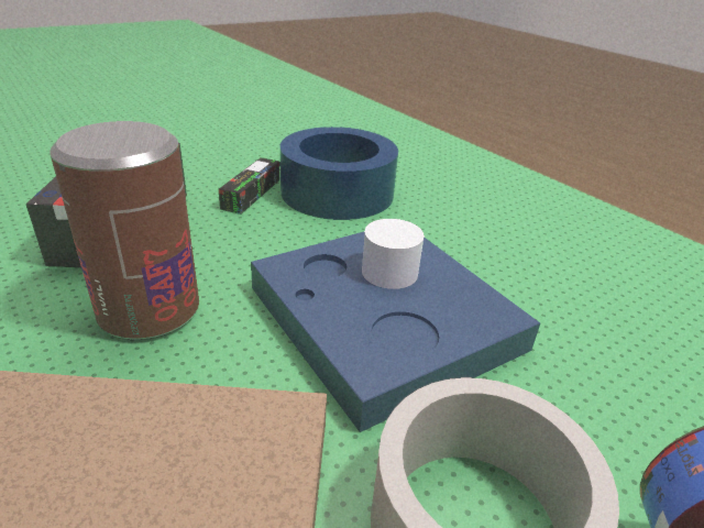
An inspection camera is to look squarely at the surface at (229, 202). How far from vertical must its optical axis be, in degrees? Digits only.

90

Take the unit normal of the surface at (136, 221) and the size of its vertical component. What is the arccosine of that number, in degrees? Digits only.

90

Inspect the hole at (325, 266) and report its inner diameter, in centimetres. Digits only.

3.1

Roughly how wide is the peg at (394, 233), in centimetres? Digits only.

4.0

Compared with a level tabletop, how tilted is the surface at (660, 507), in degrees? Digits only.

90

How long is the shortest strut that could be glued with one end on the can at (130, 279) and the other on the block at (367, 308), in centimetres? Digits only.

3.8

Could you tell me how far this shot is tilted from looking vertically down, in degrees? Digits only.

56

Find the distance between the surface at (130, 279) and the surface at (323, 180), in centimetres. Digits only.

20.3

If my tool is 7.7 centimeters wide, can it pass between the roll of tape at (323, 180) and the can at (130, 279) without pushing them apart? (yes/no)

yes

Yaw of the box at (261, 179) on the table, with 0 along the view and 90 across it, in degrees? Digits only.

17

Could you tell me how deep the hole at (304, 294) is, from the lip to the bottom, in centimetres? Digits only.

0.4

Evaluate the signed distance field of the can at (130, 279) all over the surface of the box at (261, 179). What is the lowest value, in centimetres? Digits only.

11.3

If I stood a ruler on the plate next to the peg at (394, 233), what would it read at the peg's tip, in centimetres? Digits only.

3.2

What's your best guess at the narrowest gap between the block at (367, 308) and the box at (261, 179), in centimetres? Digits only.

10.8

